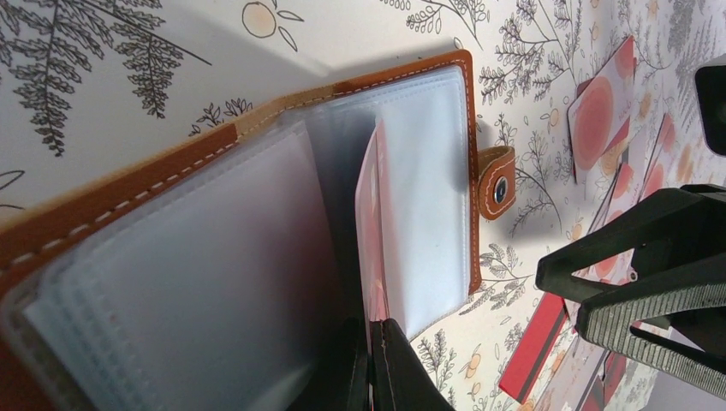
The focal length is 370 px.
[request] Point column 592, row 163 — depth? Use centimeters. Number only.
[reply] 22.9
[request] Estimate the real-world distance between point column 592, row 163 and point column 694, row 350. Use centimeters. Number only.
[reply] 12.5
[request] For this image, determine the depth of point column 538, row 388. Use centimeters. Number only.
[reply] 26.2
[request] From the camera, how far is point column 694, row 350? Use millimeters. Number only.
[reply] 135
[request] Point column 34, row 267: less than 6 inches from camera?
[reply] Yes
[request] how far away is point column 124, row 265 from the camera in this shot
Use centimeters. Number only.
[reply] 6.9
